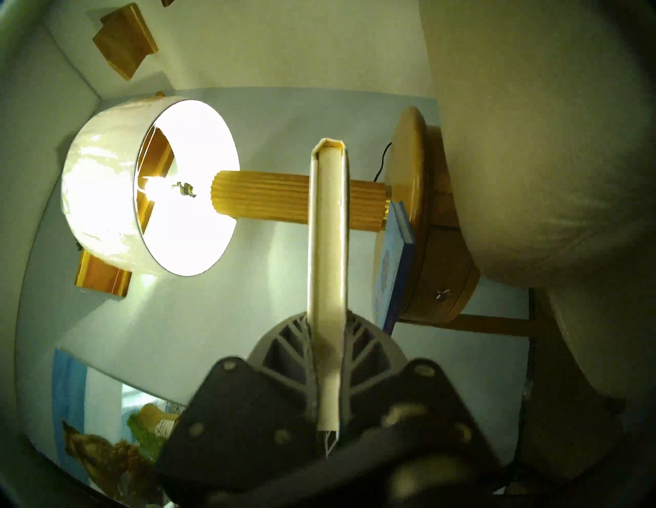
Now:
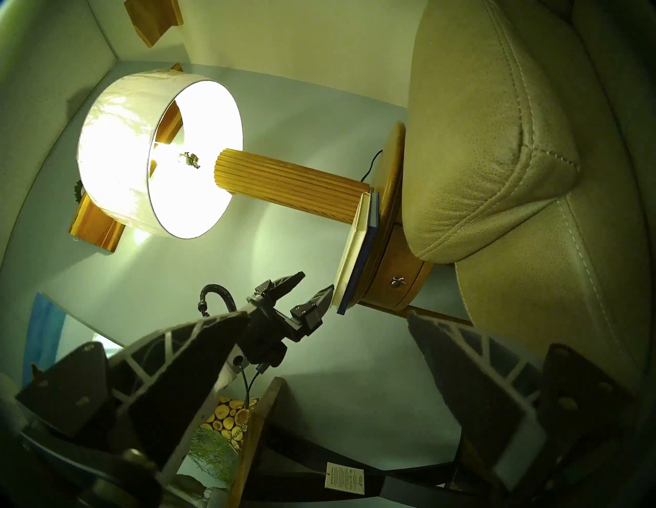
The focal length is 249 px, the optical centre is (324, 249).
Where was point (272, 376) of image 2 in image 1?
hidden
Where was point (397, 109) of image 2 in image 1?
[394, 97]
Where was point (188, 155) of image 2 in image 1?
[181, 185]
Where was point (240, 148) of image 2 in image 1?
[236, 168]
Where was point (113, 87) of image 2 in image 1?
[87, 126]
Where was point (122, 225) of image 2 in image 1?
[126, 270]
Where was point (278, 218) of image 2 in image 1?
[290, 238]
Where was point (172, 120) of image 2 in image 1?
[163, 152]
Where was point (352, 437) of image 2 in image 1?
hidden
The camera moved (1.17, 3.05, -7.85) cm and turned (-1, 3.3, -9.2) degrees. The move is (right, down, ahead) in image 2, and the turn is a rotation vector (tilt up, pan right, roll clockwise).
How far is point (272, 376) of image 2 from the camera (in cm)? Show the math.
Same point in image 1: hidden, so can't triangulate
Depth by eye ≈ 86.5 cm
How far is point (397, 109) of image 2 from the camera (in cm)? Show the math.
Same point in image 1: (394, 97)
Lens distortion: too large to triangulate
Depth by eye ≈ 125.9 cm
